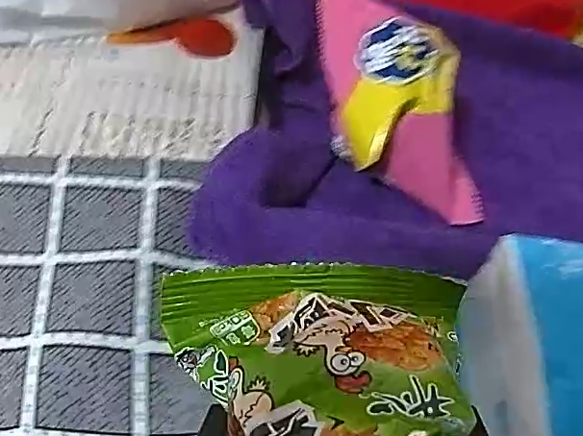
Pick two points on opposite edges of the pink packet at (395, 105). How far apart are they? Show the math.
True span ≈ 5.6 cm
Edges: (332, 115), (452, 97)
Span in pixels = √((452 - 332)² + (115 - 97)²) = 121 px
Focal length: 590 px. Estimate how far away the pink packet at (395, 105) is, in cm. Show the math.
Distance from the camera = focal length × true span / span in pixels = 590 × 5.6 / 121 = 27.3 cm
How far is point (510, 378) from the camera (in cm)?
20.3
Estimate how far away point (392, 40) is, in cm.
25.8
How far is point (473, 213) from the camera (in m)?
0.286
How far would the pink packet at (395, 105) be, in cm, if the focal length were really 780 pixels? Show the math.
Distance from the camera = focal length × true span / span in pixels = 780 × 5.6 / 121 = 36.1 cm
